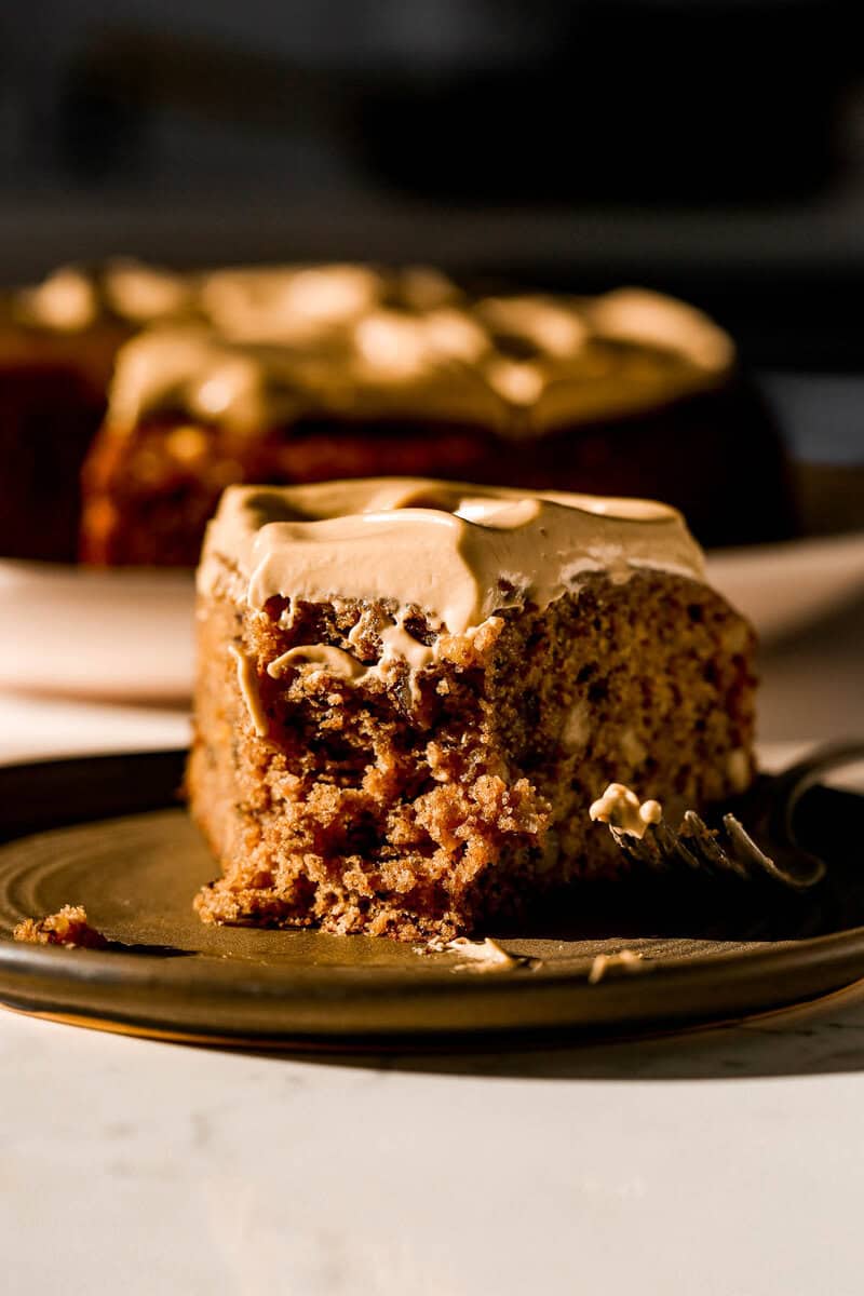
| closer to camera (the blurred cake seen at column 422, row 406 vs the cake slice seen at column 448, row 696) | the cake slice |
| the spot at pixel column 611, row 362 camera depth | 60 centimeters |
| depth reading for the spot at pixel column 339, row 989 | 33 centimeters |
| the spot at pixel column 630, row 459 camera distance | 60 centimeters |
| the spot at pixel column 626, row 417 depth value | 60 centimeters |
| the blurred cake seen at column 422, row 406 / the spot at pixel column 611, row 362 distance | 5 centimeters |
| the cake slice seen at column 448, row 696 / the spot at pixel column 339, row 989 distance | 6 centimeters |
